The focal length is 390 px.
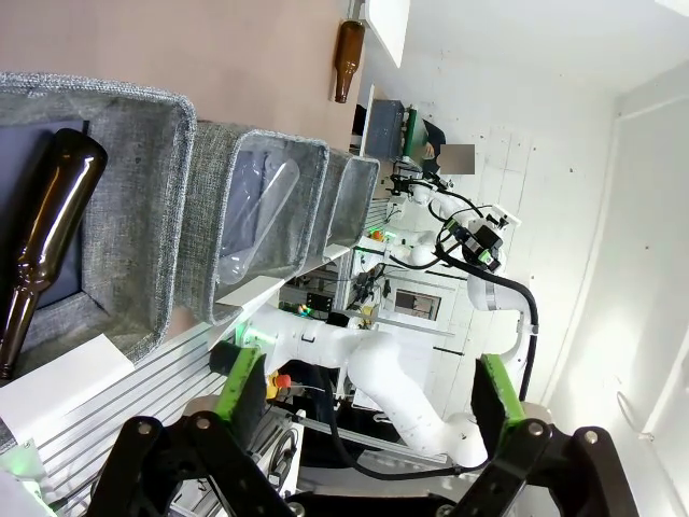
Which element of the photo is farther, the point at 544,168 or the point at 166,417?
the point at 544,168

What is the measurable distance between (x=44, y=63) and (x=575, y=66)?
3736 millimetres

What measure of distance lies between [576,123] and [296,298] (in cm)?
302.7

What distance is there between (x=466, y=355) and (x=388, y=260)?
195.1 centimetres

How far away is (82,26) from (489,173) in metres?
3.566

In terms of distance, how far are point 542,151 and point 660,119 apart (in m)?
1.209

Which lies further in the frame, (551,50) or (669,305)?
(551,50)

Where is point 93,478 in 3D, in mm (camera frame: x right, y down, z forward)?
(-420, 358, 485)

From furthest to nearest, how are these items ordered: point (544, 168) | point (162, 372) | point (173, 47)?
point (544, 168) → point (162, 372) → point (173, 47)

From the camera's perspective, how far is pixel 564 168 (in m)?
3.182

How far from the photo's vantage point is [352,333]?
0.973m

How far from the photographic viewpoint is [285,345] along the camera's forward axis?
37.81 inches

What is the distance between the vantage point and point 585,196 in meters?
3.177

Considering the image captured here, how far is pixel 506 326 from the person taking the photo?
132.32 inches

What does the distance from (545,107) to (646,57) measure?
3.797 ft

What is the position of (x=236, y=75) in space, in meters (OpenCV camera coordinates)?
(-0.149, -0.260, 0.483)

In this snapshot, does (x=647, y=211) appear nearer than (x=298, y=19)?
No

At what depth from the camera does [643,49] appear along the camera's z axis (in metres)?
2.020

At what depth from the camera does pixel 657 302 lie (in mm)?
2215

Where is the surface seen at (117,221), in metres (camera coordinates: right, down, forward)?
(-0.206, -0.039, 0.313)

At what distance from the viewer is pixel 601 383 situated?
8.881 ft

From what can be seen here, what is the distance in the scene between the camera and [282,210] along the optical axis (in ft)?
2.117

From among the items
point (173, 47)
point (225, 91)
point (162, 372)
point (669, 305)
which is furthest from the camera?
point (669, 305)
